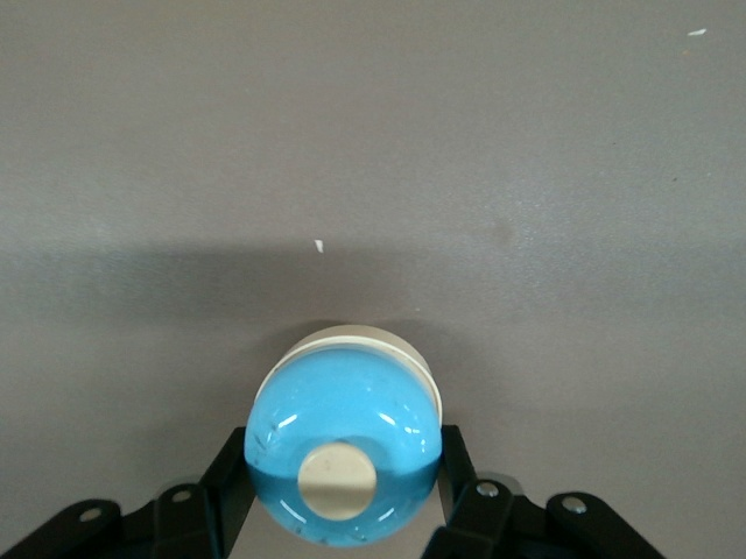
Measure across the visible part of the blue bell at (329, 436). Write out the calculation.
Physical size ~ 5.2 cm
Opposite edges: (246, 436), (440, 436)
Size in the image = 440 - 246 = 194 px
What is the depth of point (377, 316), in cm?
17.7
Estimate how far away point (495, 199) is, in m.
0.17
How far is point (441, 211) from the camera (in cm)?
17.5
